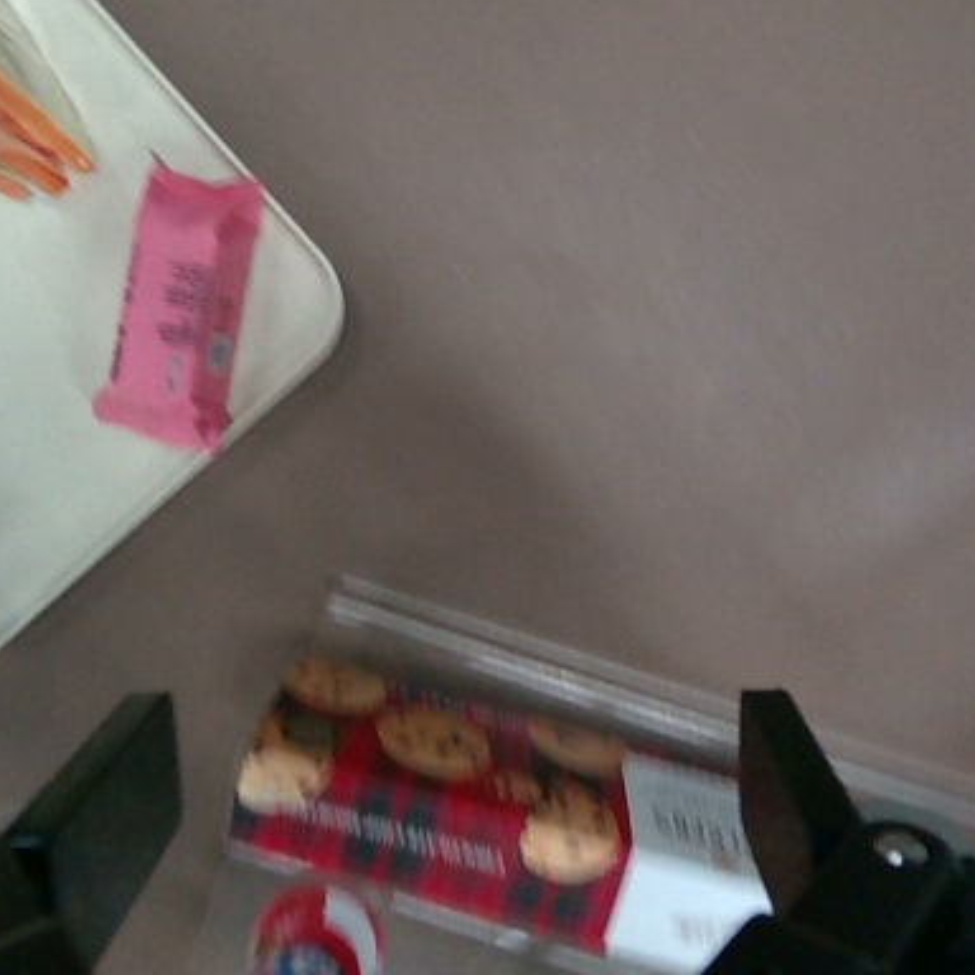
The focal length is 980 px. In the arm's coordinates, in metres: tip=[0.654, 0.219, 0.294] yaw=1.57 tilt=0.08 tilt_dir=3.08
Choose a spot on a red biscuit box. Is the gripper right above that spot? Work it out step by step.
Red biscuit box: at (493, 788)
Where the gripper would land: (509, 447)
Error right in the picture ≈ -0.007 m
Error up in the picture ≈ -0.118 m
Picture right, in the arm's axes = (cos(yaw), sin(yaw)) = (cos(1.57), sin(1.57)) = (0.001, 1.000)
Picture up, in the arm's axes = (-sin(yaw), cos(yaw)) = (-1.000, 0.001)
Move = error right · picture right + error up · picture up = -0.007 · (0.001, 1.000) + (-0.118) · (-1.000, 0.001) = (0.118, -0.007) m
New position = tip + move = (0.654, 0.219) + (0.118, -0.007) = (0.772, 0.212) m
Distance to move = √(0.118² + (-0.007)²) = 0.118 m
Lined up (within 0.02 m)? 0.118 ≥ 0.02, so no
